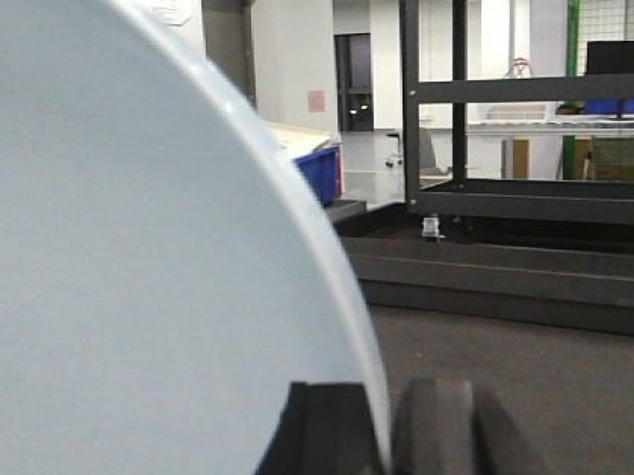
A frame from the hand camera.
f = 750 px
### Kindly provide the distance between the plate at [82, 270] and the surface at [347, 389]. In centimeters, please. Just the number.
6.6

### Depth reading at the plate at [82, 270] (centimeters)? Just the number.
14.8

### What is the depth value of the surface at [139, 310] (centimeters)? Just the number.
14.6

